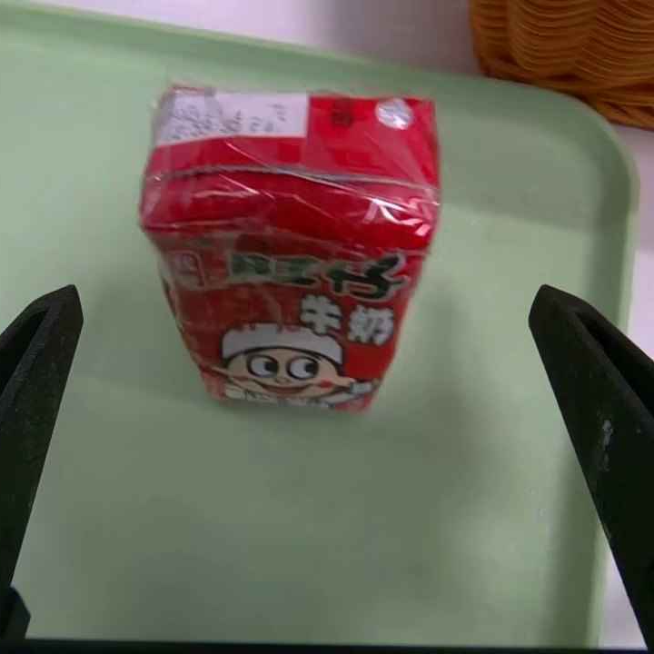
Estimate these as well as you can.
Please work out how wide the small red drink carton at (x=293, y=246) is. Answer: 44 mm
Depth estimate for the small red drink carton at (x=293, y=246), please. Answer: 94 mm
